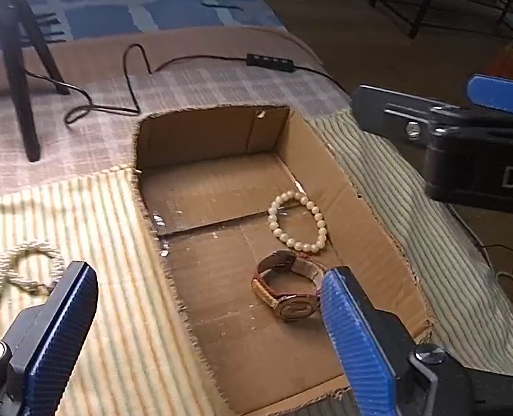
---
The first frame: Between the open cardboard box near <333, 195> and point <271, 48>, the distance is thirteen inches.
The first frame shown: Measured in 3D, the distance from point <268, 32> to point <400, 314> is twenty inches.
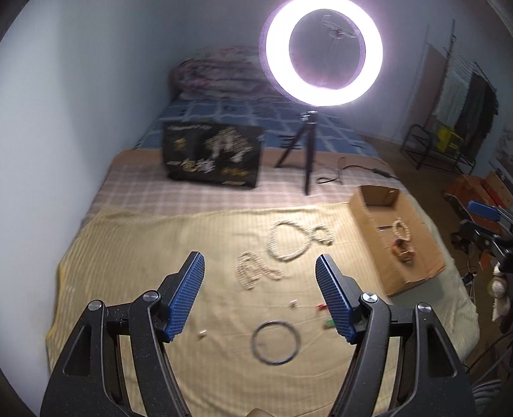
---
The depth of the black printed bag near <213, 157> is seventeen inches.
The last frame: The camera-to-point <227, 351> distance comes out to nine inches.
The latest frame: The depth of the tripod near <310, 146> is eighteen inches.
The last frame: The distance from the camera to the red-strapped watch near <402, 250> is fifteen inches.
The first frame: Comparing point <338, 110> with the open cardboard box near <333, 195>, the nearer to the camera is the open cardboard box near <333, 195>.
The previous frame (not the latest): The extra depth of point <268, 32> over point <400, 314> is thirteen inches.
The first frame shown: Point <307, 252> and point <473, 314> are eight inches apart.
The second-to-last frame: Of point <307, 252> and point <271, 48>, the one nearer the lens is point <307, 252>.
